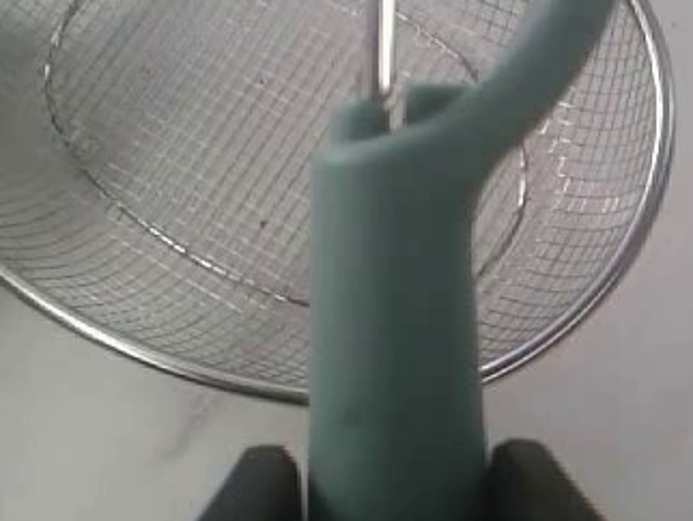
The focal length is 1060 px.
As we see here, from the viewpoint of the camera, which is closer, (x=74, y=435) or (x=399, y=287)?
(x=399, y=287)

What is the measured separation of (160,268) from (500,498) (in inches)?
12.53

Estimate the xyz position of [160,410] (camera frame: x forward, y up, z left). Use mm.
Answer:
(395, -55, 69)

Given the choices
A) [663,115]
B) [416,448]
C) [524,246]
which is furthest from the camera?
[524,246]

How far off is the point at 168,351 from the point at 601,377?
0.490 feet

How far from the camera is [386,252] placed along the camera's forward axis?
10.6cm

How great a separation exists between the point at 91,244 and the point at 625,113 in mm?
206

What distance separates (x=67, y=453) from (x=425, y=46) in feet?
0.682

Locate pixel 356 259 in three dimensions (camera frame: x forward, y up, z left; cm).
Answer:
(10.7, 0.0, -0.1)

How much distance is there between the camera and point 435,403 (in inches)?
4.13

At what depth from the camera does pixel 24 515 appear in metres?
0.390

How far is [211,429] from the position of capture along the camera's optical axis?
0.389 metres

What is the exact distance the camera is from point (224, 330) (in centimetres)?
39.6

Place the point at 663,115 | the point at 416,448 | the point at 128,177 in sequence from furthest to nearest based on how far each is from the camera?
1. the point at 128,177
2. the point at 663,115
3. the point at 416,448

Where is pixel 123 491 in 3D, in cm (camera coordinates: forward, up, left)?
(38.7, -8.3, 8.0)

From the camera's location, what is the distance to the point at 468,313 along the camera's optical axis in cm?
10.9

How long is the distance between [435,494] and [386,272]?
0.073 feet

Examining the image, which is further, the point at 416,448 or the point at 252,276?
the point at 252,276

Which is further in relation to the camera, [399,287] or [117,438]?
[117,438]

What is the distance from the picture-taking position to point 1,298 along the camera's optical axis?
1.387 feet

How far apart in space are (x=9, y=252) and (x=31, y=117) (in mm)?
90

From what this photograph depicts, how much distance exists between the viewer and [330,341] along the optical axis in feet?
0.353

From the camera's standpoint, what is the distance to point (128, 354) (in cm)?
33.2
